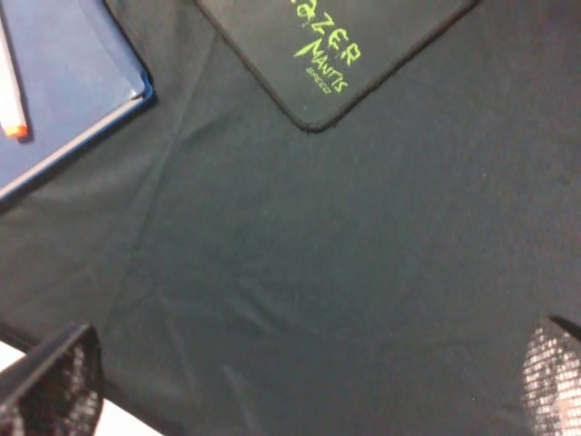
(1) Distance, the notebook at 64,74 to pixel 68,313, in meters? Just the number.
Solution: 0.179
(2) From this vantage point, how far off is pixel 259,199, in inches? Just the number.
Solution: 15.7
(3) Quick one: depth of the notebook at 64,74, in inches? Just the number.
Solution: 16.5
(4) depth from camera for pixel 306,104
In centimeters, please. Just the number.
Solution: 39.7
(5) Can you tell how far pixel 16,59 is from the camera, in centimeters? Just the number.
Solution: 42.3
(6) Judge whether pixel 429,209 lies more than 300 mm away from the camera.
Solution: yes
